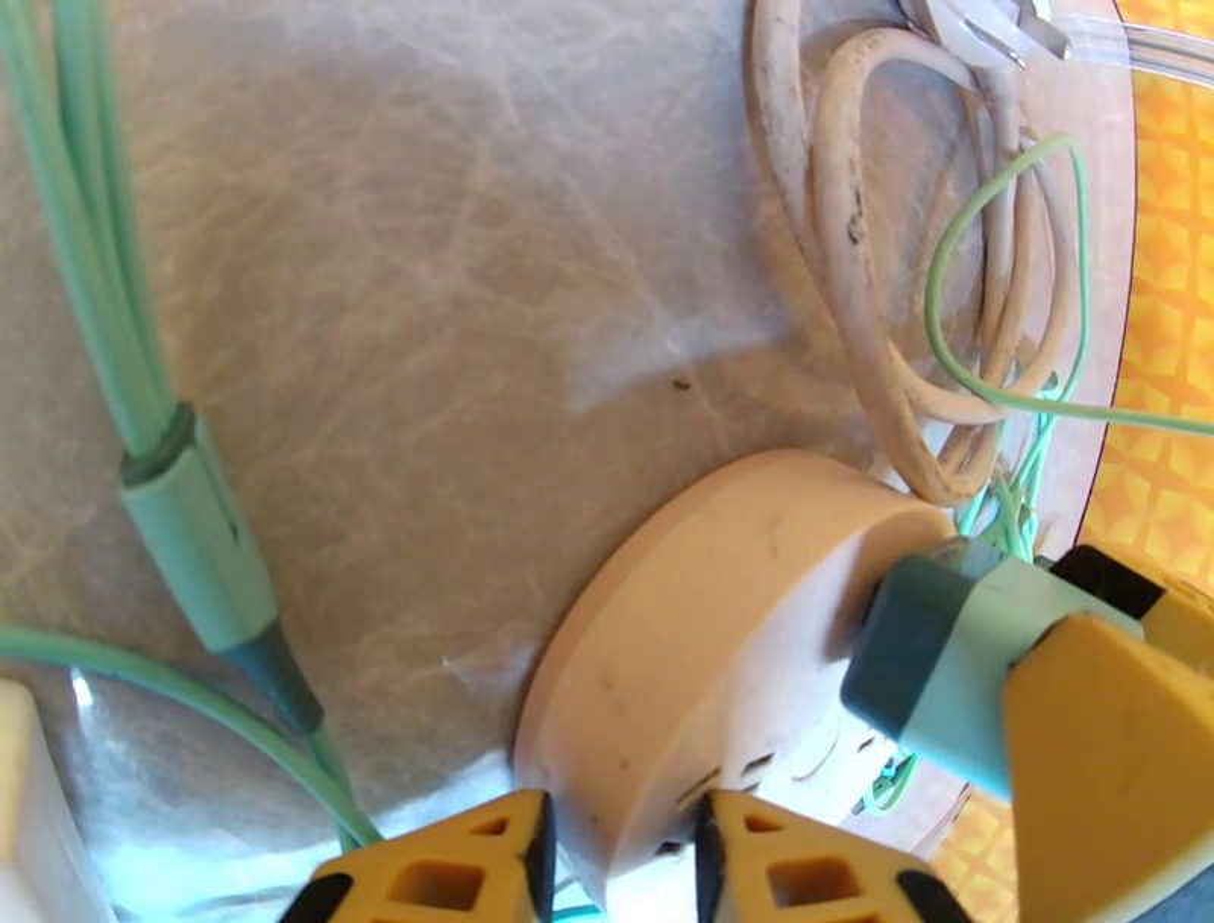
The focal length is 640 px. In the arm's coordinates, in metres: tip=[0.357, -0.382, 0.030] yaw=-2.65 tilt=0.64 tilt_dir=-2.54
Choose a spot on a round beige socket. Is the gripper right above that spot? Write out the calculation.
Round beige socket: pixel (713, 638)
Going straight down, the gripper lands at: (628, 800)
Gap right in the picture ≈ 0.009 m
Gap up in the picture ≈ 0.030 m
Picture right, in the arm's axes = (cos(yaw), sin(yaw)) = (cos(-2.65), sin(-2.65)) = (-0.882, -0.472)
Picture up, in the arm's axes = (-sin(yaw), cos(yaw)) = (0.472, -0.882)
Move = gap right × picture right + gap up × picture up = 0.009 × (-0.882, -0.472) + 0.030 × (0.472, -0.882) = (0.006, -0.031) m
Goal = tip + move = (0.357, -0.382) + (0.006, -0.031) = (0.363, -0.413) m
Distance to move = √(0.006² + (-0.031)²) = 0.032 m
Lined up (within 0.02 m)? 0.032 ≥ 0.02, so no
